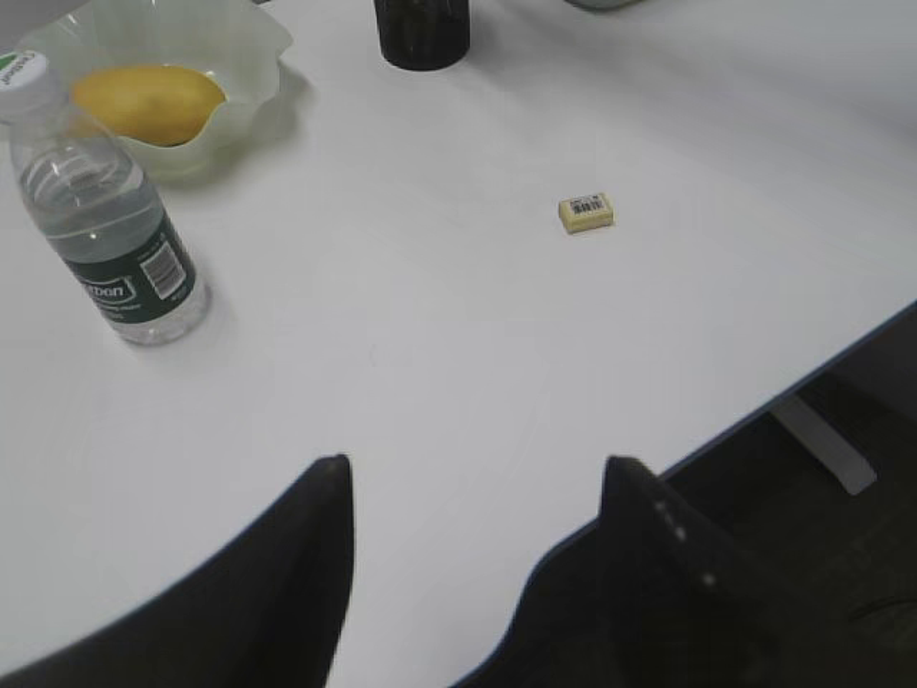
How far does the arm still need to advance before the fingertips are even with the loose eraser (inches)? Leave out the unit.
14.2

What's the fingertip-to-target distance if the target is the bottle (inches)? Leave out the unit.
12.1

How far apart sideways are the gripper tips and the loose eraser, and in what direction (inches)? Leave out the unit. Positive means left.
-3.2

